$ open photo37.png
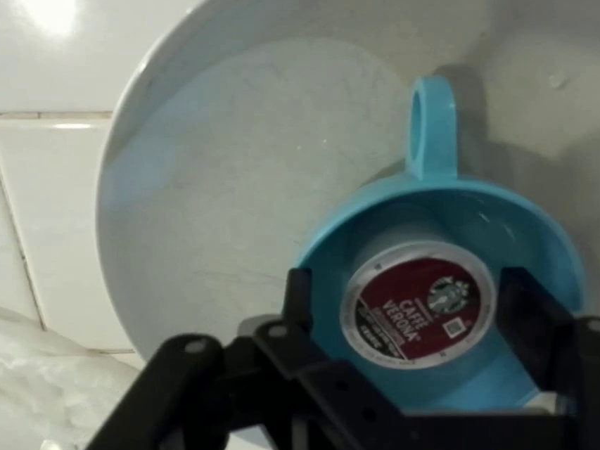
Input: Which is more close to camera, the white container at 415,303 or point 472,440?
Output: Point 472,440.
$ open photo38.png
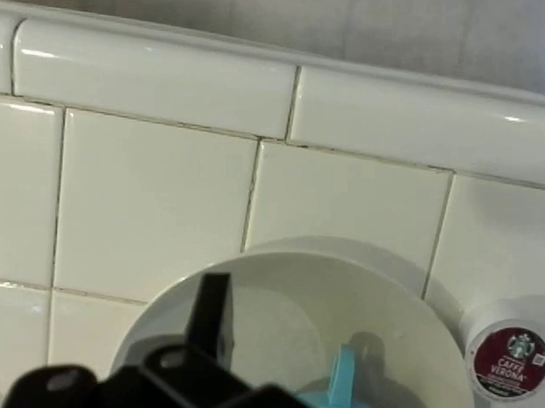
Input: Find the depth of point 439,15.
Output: Approx. 46.2 inches.
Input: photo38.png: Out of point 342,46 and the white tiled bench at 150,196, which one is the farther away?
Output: Point 342,46.
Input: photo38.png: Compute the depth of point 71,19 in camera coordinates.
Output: Approx. 14.2 inches.
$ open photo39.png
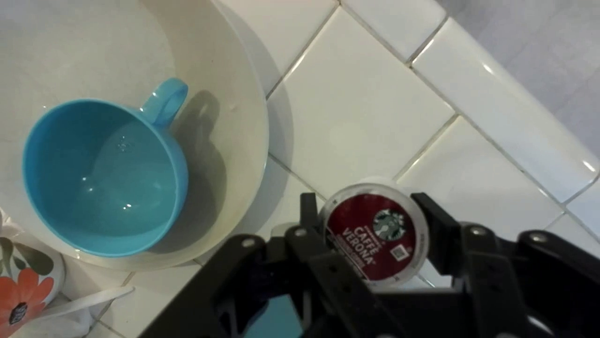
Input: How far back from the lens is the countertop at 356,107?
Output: Approx. 9.6 inches.
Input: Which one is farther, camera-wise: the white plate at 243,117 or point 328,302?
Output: The white plate at 243,117.
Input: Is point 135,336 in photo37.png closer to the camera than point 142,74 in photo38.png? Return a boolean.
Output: True
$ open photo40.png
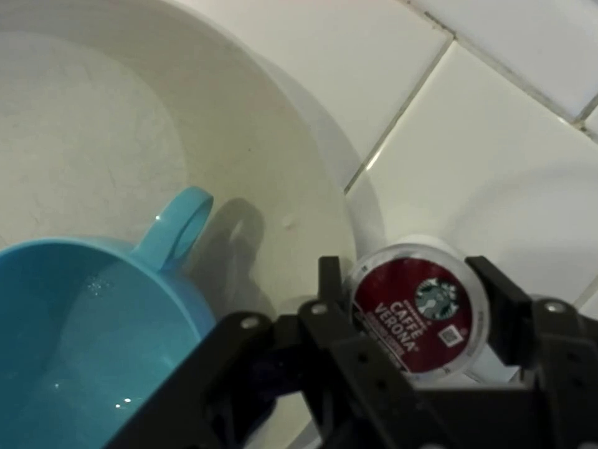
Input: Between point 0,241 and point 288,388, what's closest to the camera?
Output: Point 288,388.
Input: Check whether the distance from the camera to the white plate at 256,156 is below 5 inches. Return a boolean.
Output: False
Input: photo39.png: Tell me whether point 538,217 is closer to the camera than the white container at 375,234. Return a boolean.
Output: False
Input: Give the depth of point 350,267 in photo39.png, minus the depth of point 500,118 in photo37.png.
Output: -3.7 inches.
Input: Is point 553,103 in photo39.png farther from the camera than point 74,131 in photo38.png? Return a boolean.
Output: True
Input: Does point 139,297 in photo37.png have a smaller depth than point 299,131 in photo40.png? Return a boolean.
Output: False
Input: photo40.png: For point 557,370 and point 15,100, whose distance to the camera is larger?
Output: Point 15,100.
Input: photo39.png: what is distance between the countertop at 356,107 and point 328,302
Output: Approx. 7.1 inches.
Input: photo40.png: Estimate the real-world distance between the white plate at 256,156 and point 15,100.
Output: Approx. 4.0 inches.
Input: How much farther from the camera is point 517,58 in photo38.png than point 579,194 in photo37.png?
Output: 39.1 inches.
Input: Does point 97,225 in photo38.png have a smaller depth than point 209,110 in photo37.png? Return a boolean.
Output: False
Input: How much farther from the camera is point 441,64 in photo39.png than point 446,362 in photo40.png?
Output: 3.0 inches.
